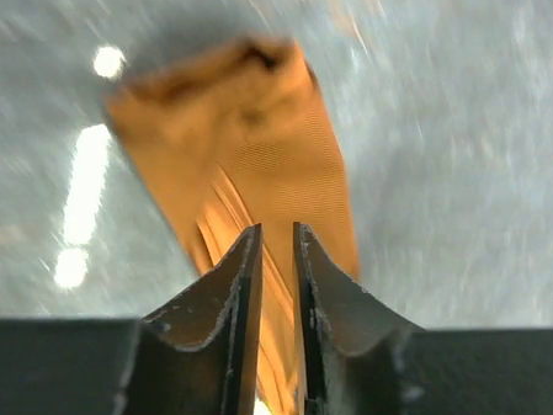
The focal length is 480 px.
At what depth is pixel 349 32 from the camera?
0.232 m

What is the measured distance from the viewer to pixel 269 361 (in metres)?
0.292

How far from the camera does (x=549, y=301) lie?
0.550 meters

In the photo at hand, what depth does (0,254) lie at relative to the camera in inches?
7.30

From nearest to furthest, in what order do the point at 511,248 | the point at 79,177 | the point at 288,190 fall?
the point at 79,177
the point at 288,190
the point at 511,248

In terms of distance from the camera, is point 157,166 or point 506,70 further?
point 506,70

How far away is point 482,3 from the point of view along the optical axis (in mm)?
277

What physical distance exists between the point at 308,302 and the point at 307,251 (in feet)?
0.085

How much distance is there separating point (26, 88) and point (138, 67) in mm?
40

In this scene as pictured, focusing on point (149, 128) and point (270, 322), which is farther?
point (270, 322)

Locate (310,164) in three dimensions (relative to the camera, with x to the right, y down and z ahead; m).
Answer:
(0.018, -0.022, 0.244)

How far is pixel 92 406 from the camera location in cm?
3.2

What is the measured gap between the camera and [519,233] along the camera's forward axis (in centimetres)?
43.2

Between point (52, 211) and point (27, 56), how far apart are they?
0.060m

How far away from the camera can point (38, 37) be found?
0.526 feet

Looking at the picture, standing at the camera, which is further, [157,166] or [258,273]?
[157,166]

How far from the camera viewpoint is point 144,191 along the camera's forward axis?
0.208 meters

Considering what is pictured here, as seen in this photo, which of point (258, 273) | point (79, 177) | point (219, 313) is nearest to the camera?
point (219, 313)

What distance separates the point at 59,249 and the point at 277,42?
128mm

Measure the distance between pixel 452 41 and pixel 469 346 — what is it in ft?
0.919

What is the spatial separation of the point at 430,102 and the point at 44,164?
21.5 cm

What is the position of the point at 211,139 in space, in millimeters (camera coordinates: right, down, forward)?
(-28, -30, 209)

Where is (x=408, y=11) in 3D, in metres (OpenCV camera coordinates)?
(0.070, -0.103, 0.247)
